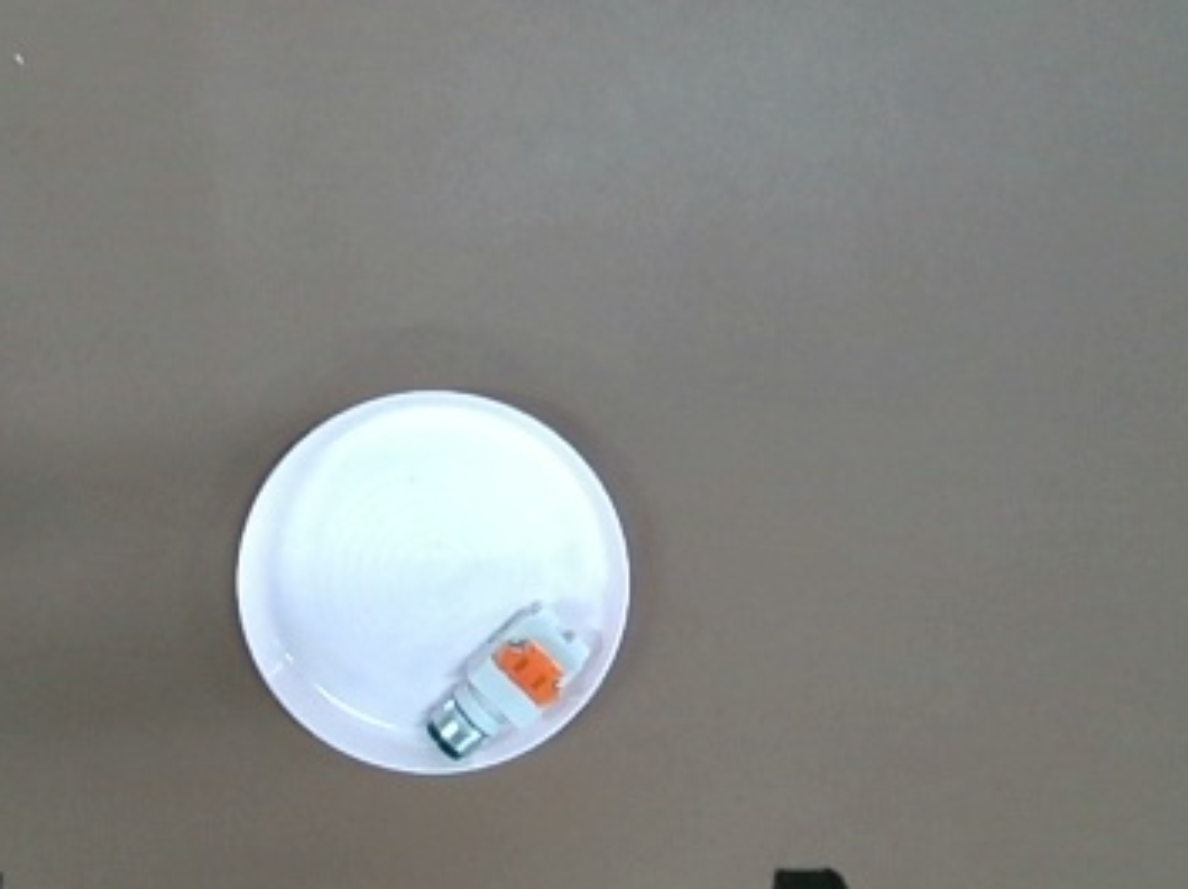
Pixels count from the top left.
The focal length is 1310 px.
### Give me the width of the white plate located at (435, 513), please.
~18.3 cm.

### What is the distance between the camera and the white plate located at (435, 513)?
~62.2 cm.

